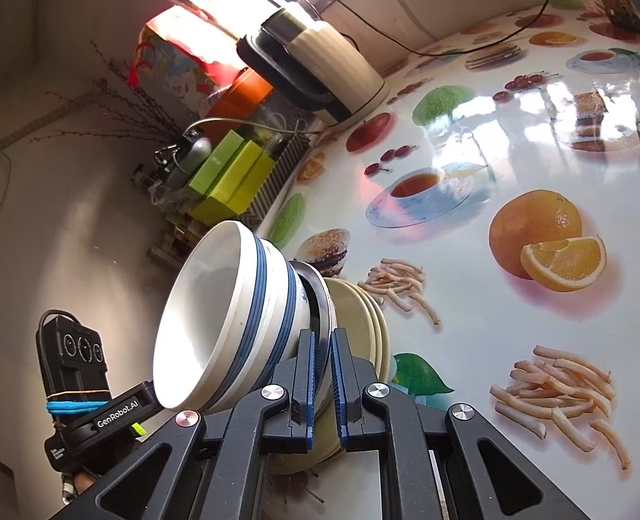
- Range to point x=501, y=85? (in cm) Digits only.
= 20.1
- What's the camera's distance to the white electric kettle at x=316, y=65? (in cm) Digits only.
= 34.8
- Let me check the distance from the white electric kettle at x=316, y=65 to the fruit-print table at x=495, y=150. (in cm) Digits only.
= 31.0
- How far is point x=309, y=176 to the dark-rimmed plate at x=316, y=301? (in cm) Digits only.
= 32.7
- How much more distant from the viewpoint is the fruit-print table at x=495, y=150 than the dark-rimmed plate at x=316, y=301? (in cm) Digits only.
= 3.8
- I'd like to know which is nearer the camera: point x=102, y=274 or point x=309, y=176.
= point x=309, y=176
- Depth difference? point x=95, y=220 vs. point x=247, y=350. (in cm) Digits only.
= 68.8
